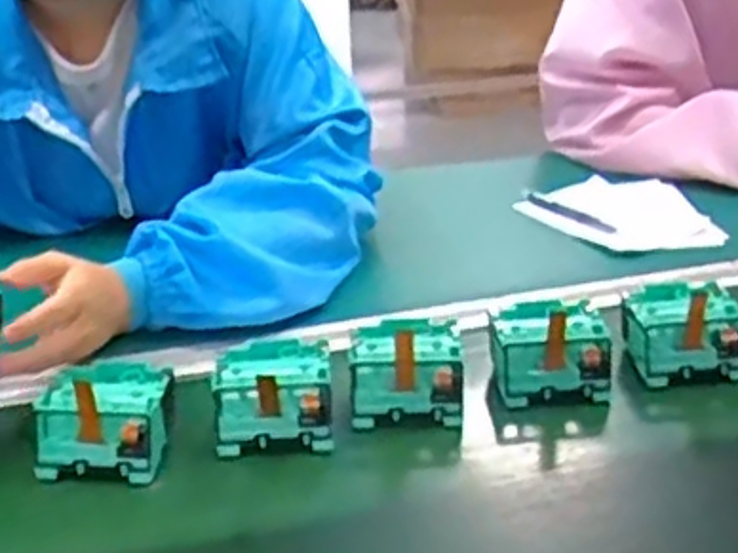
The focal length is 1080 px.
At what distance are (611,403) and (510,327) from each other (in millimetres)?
84

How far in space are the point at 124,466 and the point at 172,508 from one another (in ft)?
0.13

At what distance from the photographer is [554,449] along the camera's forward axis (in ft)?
2.29

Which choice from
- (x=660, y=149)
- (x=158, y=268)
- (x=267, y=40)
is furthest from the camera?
(x=660, y=149)

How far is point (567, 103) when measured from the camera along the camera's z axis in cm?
107.7

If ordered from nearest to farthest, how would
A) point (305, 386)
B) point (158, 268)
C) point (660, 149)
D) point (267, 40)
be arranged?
1. point (305, 386)
2. point (158, 268)
3. point (267, 40)
4. point (660, 149)

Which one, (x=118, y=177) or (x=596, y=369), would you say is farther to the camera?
(x=118, y=177)

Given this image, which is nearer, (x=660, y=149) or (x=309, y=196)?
(x=309, y=196)

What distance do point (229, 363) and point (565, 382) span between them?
0.721 ft

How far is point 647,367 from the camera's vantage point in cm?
71.8

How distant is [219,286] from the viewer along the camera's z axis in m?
0.78

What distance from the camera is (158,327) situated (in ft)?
2.59

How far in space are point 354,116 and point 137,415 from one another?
34.1 cm

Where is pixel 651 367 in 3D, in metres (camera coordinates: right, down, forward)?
(0.190, 0.061, 0.716)

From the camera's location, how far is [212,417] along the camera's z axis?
671mm

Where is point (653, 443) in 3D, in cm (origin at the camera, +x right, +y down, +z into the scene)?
(18.0, 10.6, 66.8)

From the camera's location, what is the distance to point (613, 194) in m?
1.00

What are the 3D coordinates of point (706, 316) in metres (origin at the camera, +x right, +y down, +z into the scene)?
(0.232, 0.028, 0.733)

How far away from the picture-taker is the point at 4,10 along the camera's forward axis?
86.9 centimetres

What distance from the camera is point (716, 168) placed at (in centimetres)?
99.2

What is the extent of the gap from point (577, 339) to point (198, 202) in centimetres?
31.1

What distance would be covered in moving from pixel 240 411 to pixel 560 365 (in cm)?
21.1

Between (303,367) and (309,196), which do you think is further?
(309,196)
